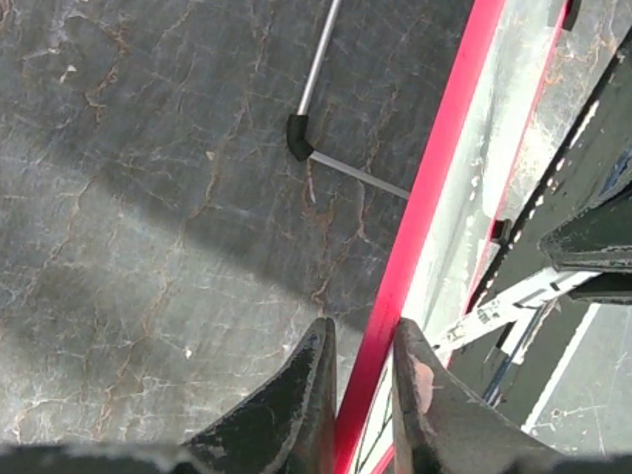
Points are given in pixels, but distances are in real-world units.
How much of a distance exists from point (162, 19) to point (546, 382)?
15.39 inches

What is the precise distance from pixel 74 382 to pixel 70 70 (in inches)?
5.86

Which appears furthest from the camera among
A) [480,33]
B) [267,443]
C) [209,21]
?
[209,21]

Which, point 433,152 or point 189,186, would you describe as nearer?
point 433,152

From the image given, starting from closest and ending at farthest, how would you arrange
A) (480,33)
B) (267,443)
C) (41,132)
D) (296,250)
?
(267,443) → (480,33) → (41,132) → (296,250)

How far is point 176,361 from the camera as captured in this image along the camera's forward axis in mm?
335

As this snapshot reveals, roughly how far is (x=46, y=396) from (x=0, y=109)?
0.443 ft

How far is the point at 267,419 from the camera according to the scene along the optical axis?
87 mm

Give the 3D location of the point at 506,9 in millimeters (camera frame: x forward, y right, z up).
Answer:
(144, 45, 54)

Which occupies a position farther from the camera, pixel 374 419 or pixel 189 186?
pixel 189 186

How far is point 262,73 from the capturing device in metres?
0.331

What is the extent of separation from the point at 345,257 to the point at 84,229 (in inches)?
5.85

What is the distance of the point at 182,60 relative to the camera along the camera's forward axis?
1.018 feet

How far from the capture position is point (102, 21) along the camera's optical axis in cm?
29.1

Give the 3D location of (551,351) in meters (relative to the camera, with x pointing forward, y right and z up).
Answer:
(0.483, 0.193, -0.093)

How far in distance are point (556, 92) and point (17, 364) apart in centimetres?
38.5

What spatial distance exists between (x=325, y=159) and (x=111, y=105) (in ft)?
0.389

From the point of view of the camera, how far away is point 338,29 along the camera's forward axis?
348mm

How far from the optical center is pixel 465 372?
0.443m

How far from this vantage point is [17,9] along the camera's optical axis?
10.82 inches

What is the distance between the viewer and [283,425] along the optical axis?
0.085 m

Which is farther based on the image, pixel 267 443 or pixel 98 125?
pixel 98 125

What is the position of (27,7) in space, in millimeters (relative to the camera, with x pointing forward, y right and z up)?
(276, -123, 98)
